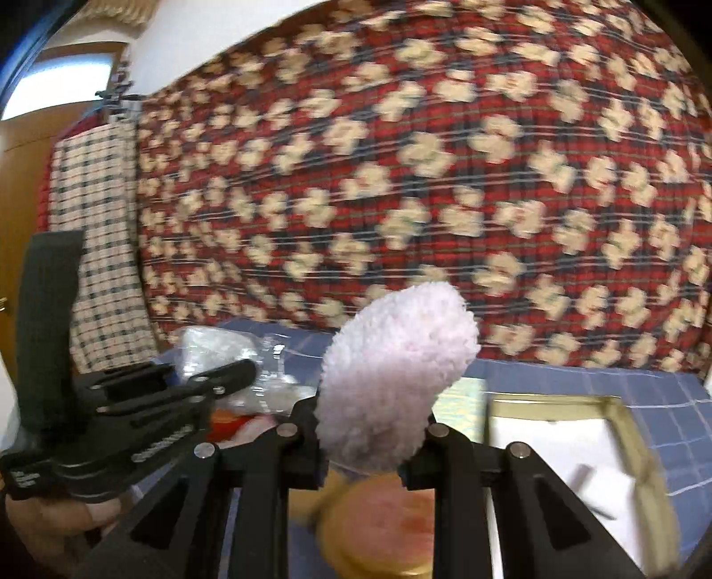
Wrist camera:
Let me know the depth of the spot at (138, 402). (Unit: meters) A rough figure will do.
0.09 meters
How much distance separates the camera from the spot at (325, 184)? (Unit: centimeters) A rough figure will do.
43 centimeters
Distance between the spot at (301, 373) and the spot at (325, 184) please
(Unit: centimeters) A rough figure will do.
32 centimeters
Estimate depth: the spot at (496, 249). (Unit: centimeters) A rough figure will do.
37 centimeters
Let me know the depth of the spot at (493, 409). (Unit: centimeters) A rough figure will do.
26 centimeters
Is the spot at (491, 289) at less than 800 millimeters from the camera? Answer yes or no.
yes
